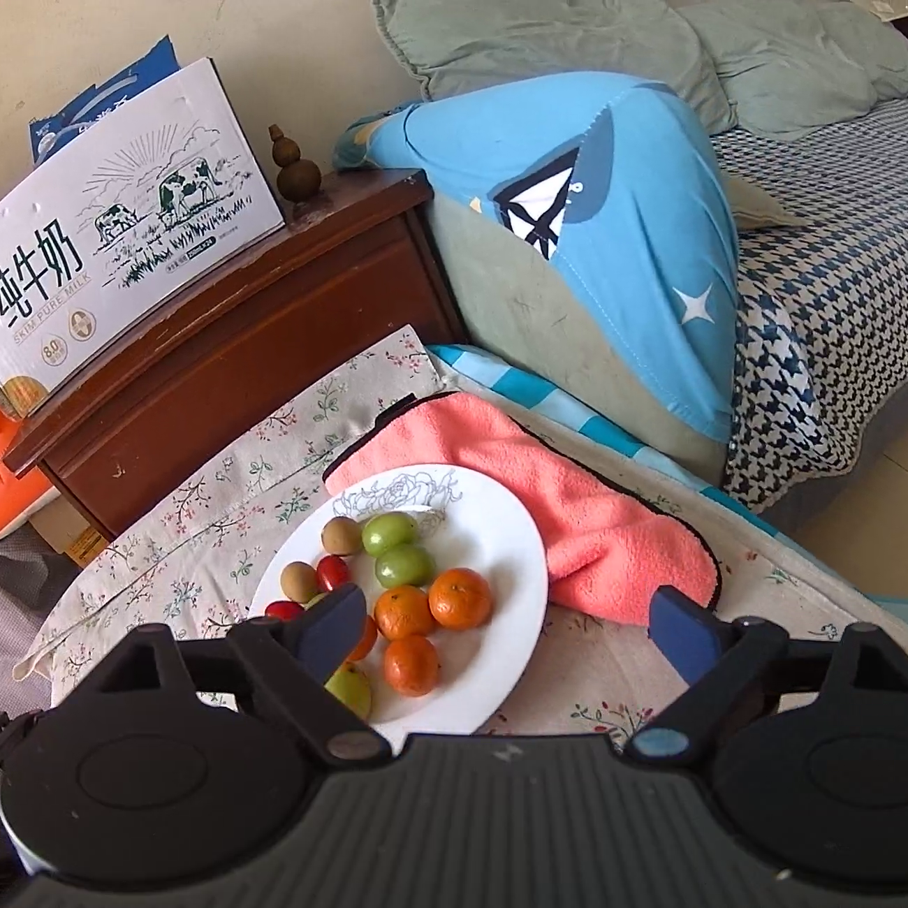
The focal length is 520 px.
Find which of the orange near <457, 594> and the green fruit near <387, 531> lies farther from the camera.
The green fruit
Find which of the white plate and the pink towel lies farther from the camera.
The white plate
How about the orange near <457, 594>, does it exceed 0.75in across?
Yep
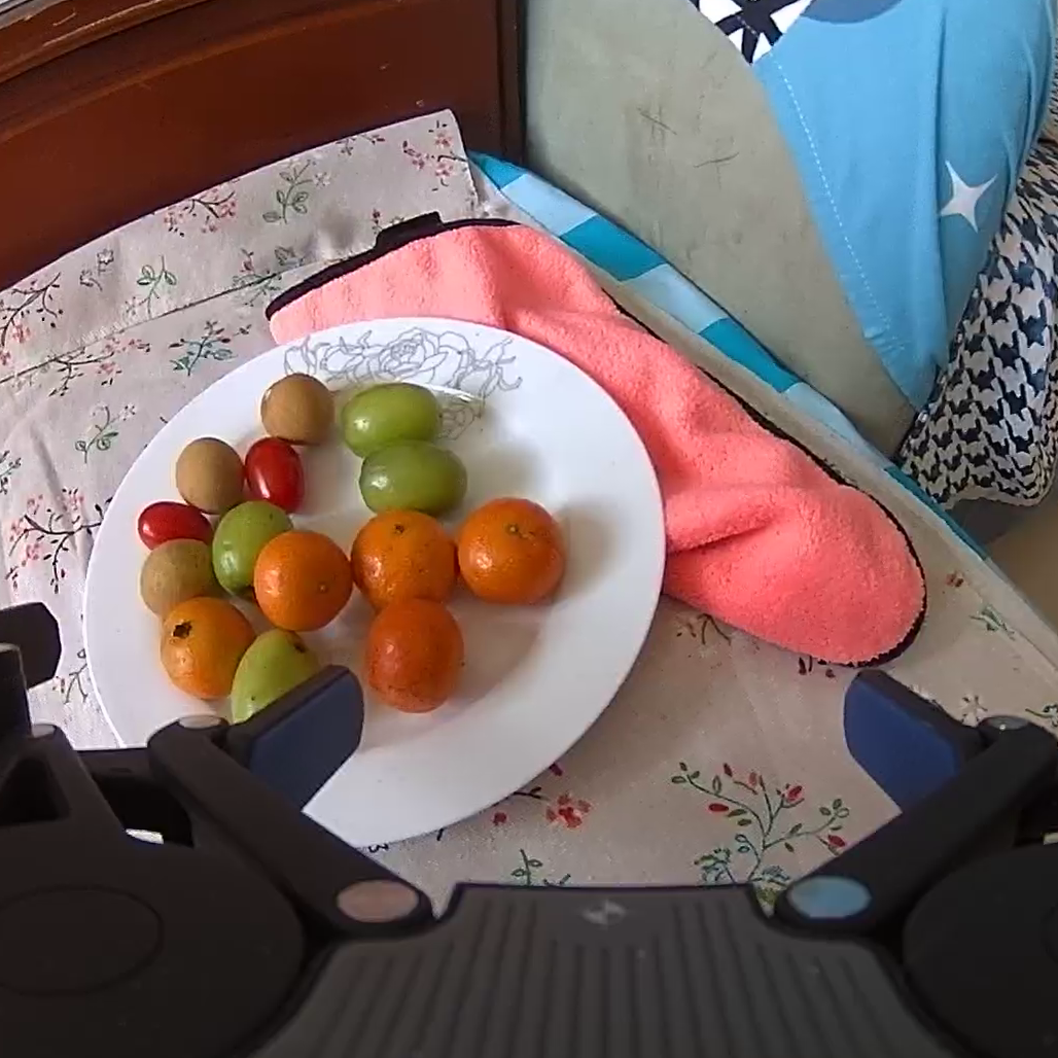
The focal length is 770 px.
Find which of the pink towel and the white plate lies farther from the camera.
The white plate
